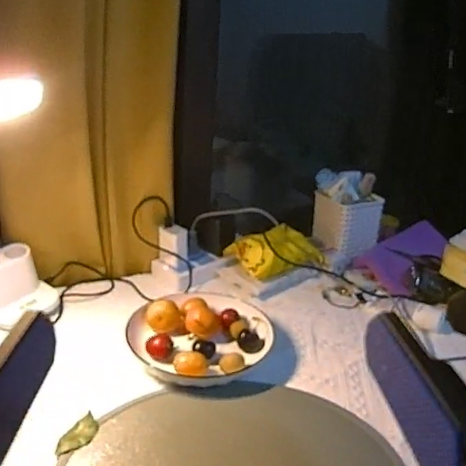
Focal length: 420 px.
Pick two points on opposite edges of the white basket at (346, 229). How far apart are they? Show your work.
True size: about 12.1 cm
Opposite edges: (313, 223), (379, 227)
Size in pixels = sqrt((379 - 313)^2 + (227 - 223)^2) = 66 px
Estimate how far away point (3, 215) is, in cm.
55.9
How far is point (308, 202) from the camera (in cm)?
100.9
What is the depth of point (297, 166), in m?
0.921
